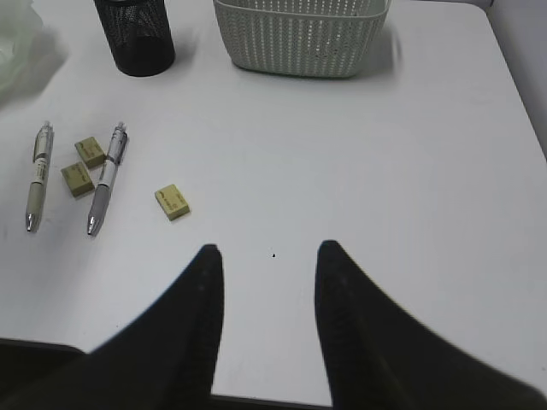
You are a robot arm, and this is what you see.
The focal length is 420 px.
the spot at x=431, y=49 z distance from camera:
0.557m
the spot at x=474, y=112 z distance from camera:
0.483m
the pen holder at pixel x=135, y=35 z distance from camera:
0.480m
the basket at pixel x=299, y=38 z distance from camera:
0.464m
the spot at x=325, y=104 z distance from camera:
0.490m
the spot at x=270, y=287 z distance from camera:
0.350m
